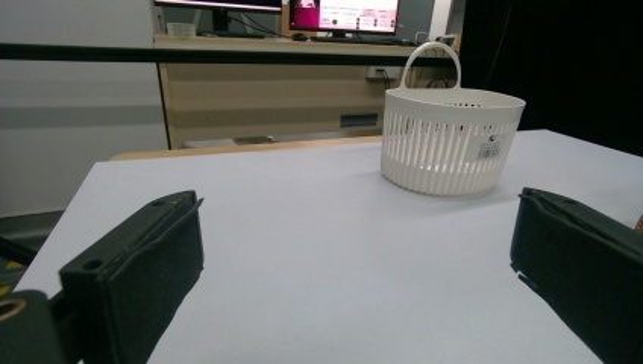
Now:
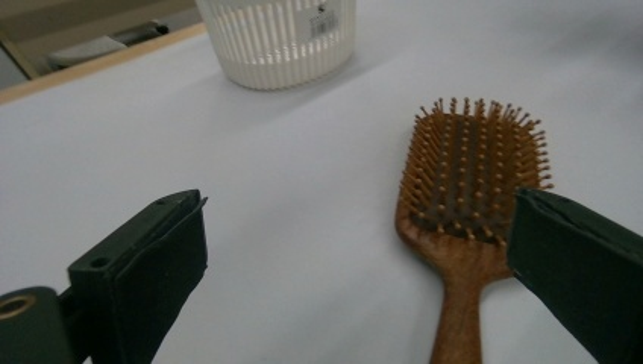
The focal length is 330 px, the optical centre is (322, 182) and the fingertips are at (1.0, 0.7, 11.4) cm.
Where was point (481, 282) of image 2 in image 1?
out of view
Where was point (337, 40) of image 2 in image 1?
[493, 167]
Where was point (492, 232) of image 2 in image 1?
out of view
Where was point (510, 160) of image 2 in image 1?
out of view
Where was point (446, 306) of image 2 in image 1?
out of view
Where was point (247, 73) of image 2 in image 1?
[410, 175]
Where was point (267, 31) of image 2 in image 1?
[444, 145]
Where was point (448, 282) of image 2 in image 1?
out of view
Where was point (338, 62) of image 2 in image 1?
[487, 187]
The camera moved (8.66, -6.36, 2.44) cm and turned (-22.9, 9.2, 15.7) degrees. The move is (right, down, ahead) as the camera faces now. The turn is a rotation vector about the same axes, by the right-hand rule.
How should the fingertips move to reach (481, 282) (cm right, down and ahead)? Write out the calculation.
Match in image 1: out of view, so can't triangulate
Depth by eye ≈ 16.5 cm
Right of the camera = (x - centre x) · depth / focal length = (481 - 322) · 16.5 / 330 = 8.0 cm
Down from the camera = (y - centre y) · depth / focal length = (282 - 182) · 16.5 / 330 = 5.0 cm
From the fingertips = (right, down, depth) - fingertips = (8.0, 5.0, 16.5) - (1.0, 0.7, 11.4) = (7.0, 4.3, 5.1) cm
Between the fingers? no
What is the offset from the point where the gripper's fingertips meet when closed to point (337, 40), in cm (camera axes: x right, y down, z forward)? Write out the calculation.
Match in image 1: (493, 167)
Lens distortion: small
With the camera's turn undone = (493, 167) rotated by (22.9, -9.2, -15.7) degrees = (418, -12)
Disparity in x = 418 - 337 = 81 px
Pixels from centre = 418 - 322 = 96 px
Depth = (focal length · move right - pixels from centre · move ahead) / disparity = (330 · 8.66 - 96 · 2.44) / 81 = (2857.8 - 234.24) / 81 = 2623.56 / 81 = 32.4 cm
Right of the camera = (x - centre x) · depth / focal length = (337 - 322) · 32.4 / 330 = 1.5 cm
Down from the camera = (y - centre y) · depth / focal length = (40 - 182) · 32.4 / 330 = -13.9 cm
From the fingertips = (right, down, depth) - fingertips = (1.5, -13.9, 32.4) - (1.0, 0.7, 11.4) = (0.5, -14.6, 21.0) cm
Between the fingers? no
